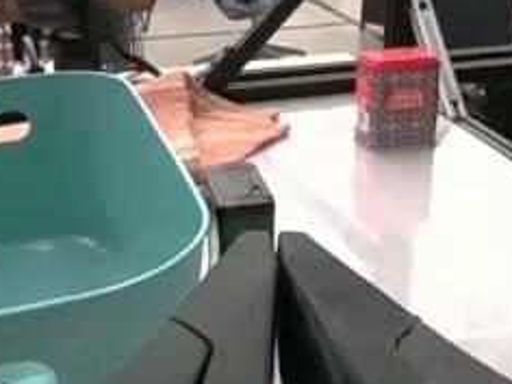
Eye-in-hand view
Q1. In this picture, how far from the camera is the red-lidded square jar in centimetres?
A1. about 60.9 cm

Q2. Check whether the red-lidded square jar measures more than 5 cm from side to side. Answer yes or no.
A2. yes

